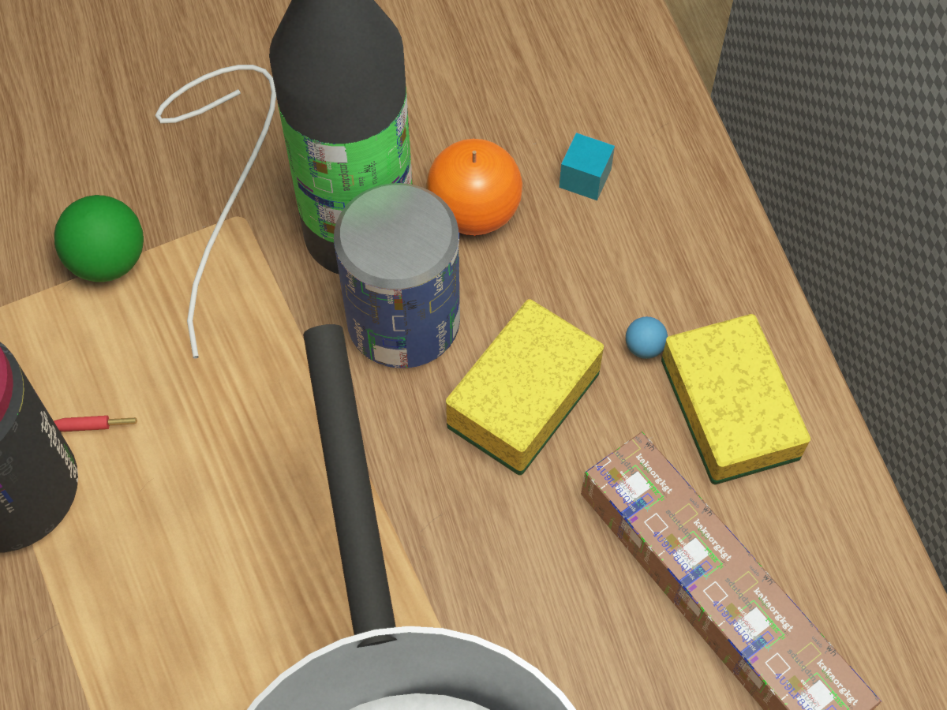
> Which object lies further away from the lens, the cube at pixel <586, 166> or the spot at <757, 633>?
the cube at pixel <586, 166>
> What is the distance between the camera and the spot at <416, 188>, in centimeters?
86.3 cm
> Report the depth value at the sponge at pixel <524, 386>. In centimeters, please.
88.1 cm
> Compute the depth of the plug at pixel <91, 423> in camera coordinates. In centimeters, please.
90.3 cm
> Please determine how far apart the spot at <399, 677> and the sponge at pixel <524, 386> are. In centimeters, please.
19.3 cm
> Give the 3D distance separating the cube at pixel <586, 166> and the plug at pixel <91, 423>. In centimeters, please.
36.4 cm
